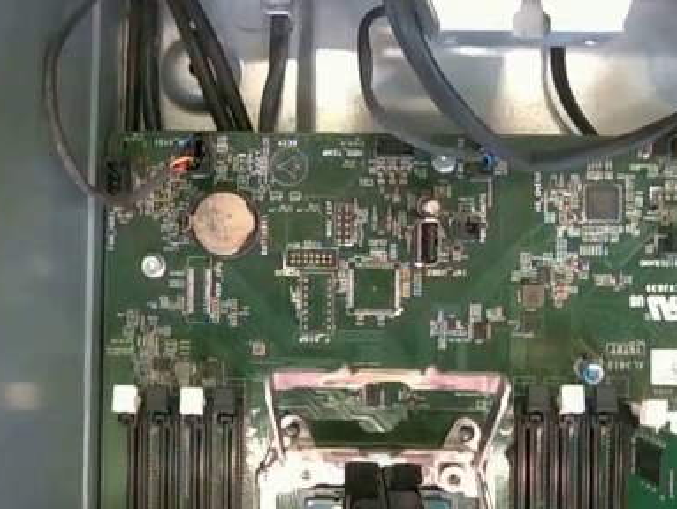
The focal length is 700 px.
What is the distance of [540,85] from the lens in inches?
9.41

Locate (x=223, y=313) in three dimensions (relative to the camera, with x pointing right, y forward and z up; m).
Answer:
(-0.037, 0.230, -0.019)

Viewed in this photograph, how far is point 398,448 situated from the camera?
8.77 inches

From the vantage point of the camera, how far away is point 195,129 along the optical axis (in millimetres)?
244

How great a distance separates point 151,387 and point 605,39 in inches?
6.17

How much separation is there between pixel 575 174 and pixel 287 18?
0.365 feet

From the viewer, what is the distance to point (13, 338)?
0.576ft

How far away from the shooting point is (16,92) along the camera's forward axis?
0.562 ft

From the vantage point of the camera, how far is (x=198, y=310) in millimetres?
230

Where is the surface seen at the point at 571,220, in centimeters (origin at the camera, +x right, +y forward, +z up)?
(7.6, 22.7, 1.1)

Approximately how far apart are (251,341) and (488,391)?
7.8 cm

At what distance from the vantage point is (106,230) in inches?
9.07

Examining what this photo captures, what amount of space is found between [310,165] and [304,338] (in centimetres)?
5.6

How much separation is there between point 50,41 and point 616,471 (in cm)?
21.2

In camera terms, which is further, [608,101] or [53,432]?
[608,101]

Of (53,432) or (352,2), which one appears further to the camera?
(352,2)

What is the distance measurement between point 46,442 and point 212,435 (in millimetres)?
51

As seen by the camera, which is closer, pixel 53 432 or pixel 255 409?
pixel 53 432

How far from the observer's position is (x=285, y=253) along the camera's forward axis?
229mm

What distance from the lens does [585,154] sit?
0.22m

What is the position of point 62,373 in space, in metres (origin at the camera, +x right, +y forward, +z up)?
(-0.081, 0.207, -0.035)
